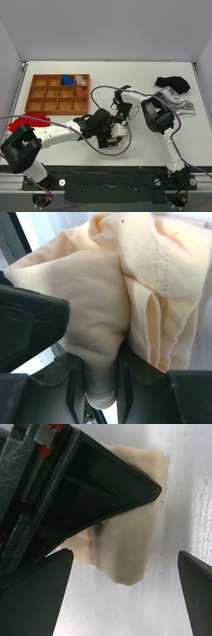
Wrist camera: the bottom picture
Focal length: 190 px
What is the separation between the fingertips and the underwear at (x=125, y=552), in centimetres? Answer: Approx. 0.4 cm
